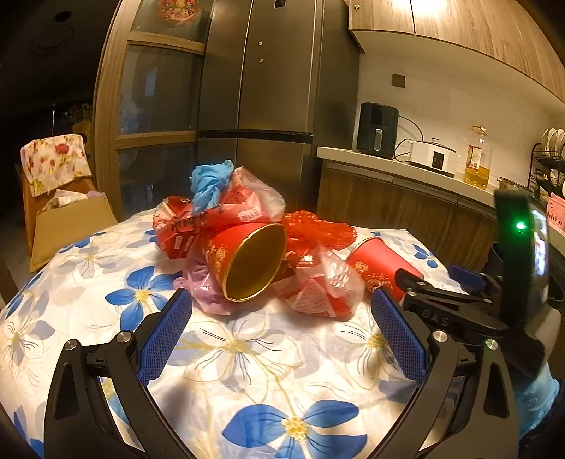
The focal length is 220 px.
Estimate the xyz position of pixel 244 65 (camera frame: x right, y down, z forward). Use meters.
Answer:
(-0.172, -0.789, 0.808)

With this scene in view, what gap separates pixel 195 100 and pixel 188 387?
145.8 centimetres

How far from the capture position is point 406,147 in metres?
1.064

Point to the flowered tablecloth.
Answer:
[247,370]

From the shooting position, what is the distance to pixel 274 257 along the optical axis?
0.724 feet

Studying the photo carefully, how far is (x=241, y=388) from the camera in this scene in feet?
0.442

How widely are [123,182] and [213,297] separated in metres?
1.082

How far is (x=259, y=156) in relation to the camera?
36.81 inches

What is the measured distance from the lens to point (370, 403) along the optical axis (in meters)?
0.127

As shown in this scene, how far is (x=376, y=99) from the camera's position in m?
1.124

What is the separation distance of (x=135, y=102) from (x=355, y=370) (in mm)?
1315

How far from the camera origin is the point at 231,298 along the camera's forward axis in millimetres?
189

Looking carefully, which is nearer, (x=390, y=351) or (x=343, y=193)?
(x=390, y=351)

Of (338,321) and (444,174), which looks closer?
(338,321)

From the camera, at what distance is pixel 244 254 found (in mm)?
215

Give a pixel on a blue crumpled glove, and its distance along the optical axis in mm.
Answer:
(210, 185), 216 mm

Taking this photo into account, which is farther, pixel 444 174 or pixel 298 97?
pixel 444 174

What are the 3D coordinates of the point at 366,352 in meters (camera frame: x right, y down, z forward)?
(0.083, 0.118, 0.177)

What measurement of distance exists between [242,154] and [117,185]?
2.224ft
